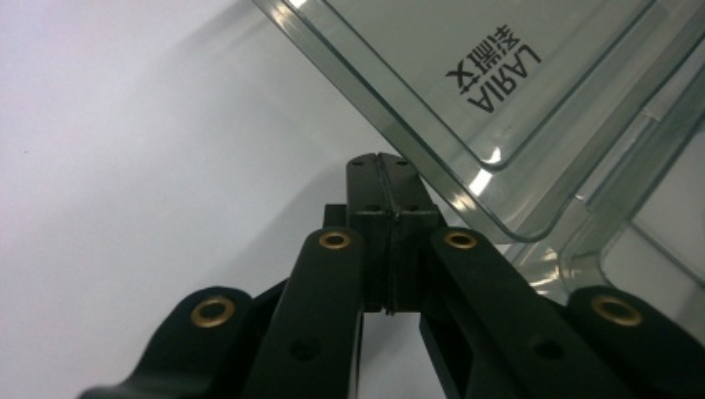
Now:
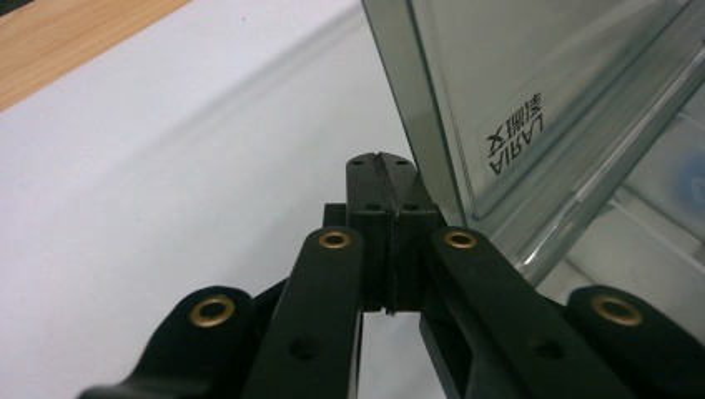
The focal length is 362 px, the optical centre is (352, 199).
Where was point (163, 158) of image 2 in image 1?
[68, 66]
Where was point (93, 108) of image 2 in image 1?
out of view
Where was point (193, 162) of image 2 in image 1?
[113, 73]
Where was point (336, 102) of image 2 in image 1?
out of view
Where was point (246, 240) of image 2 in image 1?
[194, 182]
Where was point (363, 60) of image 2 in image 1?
out of view
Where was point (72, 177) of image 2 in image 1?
out of view
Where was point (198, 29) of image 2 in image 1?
out of view
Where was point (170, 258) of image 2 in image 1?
[82, 207]
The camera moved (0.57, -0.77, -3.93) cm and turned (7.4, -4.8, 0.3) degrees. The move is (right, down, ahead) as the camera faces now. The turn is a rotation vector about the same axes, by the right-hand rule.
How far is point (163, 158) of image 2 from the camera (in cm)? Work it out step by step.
Match in image 1: (68, 66)
Lens distortion: small
Corrected for the turn = (68, 66) rotated by (-7.4, 4.8, -0.3) degrees = (122, 124)
Parallax in x = 122 − 163 = -41 px
Pixels from centre = 122 − 352 = -230 px
Depth = (focal length × move right − pixels from centre × move ahead) ÷ parallax = (362 × 0.57 − (-230) × (-3.93)) ÷ (-41) = (206.34 − 903.9) ÷ (-41) = -697.56 ÷ (-41) = 17.0 cm
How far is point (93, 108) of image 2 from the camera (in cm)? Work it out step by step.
Match in image 1: out of view, so can't triangulate
Depth by eye ≈ 17.7 cm
